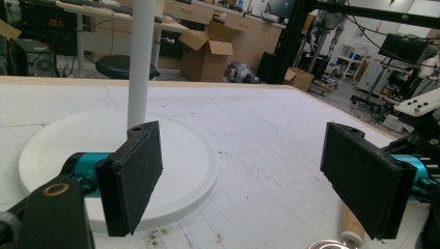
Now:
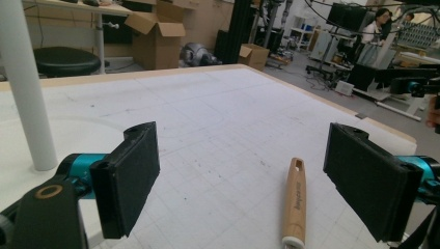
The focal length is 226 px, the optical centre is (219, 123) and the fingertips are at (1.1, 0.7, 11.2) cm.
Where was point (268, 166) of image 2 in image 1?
[323, 183]
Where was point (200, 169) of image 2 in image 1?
[259, 174]
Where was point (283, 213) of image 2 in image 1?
[341, 227]
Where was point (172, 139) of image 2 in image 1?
[232, 144]
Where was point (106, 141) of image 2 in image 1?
[182, 138]
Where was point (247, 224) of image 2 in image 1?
[305, 232]
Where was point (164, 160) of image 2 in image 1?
[225, 161]
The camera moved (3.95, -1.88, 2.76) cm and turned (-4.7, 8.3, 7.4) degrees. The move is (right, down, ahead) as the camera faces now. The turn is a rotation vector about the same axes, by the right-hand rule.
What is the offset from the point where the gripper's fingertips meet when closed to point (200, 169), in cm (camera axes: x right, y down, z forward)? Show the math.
Match in image 1: (259, 174)
Lens distortion: small
Without the rotation = (259, 174) rotated by (4.7, -8.3, -7.4) degrees = (230, 151)
Shift in x = 230 - 200 = 30 px
Pixels from centre = 230 - 219 = 11 px
Depth = (focal length * move right - pixels from centre * move ahead) / shift = (226 * 3.95 - 11 * 2.76) / 30 = (892.7 - 30.36) / 30 = 862.34 / 30 = 28.7 cm
Right of the camera = (x - centre x) * depth / focal length = (200 - 219) * 28.7 / 226 = -2.4 cm
Down from the camera = (y - centre y) * depth / focal length = (169 - 123) * 28.7 / 226 = 5.8 cm
From the fingertips = (right, down, depth) - fingertips = (-2.4, 5.8, 28.7) - (1.1, 0.7, 11.2) = (-3.5, 5.1, 17.5) cm
Between the fingers? no
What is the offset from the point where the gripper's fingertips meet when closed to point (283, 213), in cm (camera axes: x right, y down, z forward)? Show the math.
Match in image 1: (341, 227)
Lens distortion: small
Without the rotation = (341, 227) rotated by (4.7, -8.3, -7.4) degrees = (309, 187)
Shift in x = 309 - 283 = 26 px
Pixels from centre = 309 - 219 = 90 px
Depth = (focal length * move right - pixels from centre * move ahead) / shift = (226 * 3.95 - 90 * 2.76) / 26 = (892.7 - 248.4) / 26 = 644.3 / 26 = 24.8 cm
Right of the camera = (x - centre x) * depth / focal length = (283 - 219) * 24.8 / 226 = 7.0 cm
Down from the camera = (y - centre y) * depth / focal length = (213 - 123) * 24.8 / 226 = 9.9 cm
From the fingertips = (right, down, depth) - fingertips = (7.0, 9.9, 24.8) - (1.1, 0.7, 11.2) = (5.9, 9.2, 13.6) cm
Between the fingers? no
